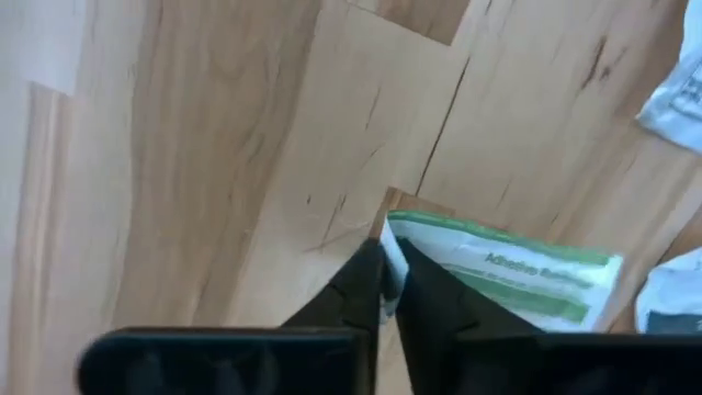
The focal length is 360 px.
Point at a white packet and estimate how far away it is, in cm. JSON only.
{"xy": [550, 281], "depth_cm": 9.3}
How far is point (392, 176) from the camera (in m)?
0.08
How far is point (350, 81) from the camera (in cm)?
7.2
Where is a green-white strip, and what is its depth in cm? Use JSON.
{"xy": [574, 254], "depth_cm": 8.8}
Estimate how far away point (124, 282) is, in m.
0.09
